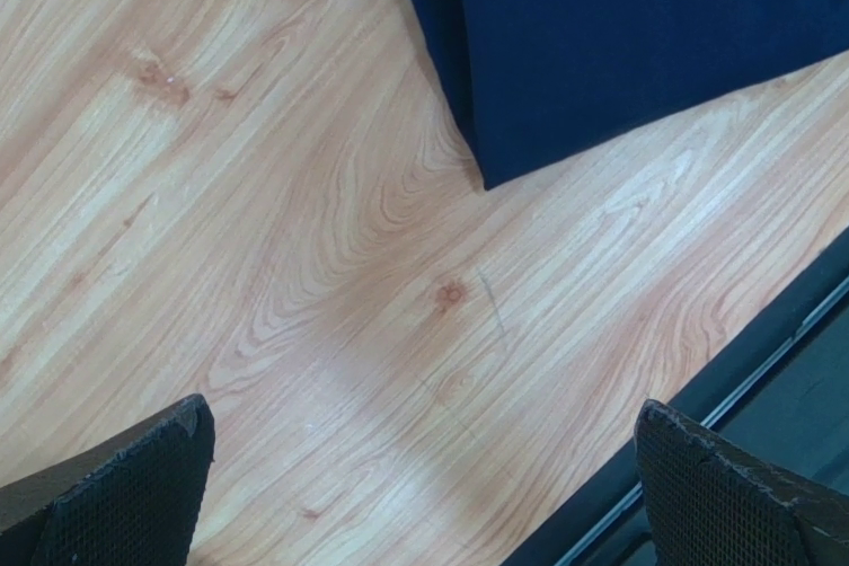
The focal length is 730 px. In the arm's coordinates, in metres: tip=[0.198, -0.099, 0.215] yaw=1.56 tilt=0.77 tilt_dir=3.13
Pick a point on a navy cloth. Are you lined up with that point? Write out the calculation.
Navy cloth: at (608, 16)
Going straight down, the gripper lands at: (423, 318)
Offset right in the picture ≈ 0.083 m
Offset up in the picture ≈ 0.142 m
Picture right, in the arm's axes = (cos(yaw), sin(yaw)) = (cos(1.56), sin(1.56)) = (0.011, 1.000)
Picture up, in the arm's axes = (-sin(yaw), cos(yaw)) = (-1.000, 0.011)
Move = offset right · picture right + offset up · picture up = 0.083 · (0.011, 1.000) + 0.142 · (-1.000, 0.011) = (-0.141, 0.085) m
New position = tip + move = (0.198, -0.099) + (-0.141, 0.085) = (0.057, -0.014) m
Distance to move = √((-0.141)² + 0.085²) = 0.165 m
Lined up (within 0.02 m)? 0.165 ≥ 0.02, so no
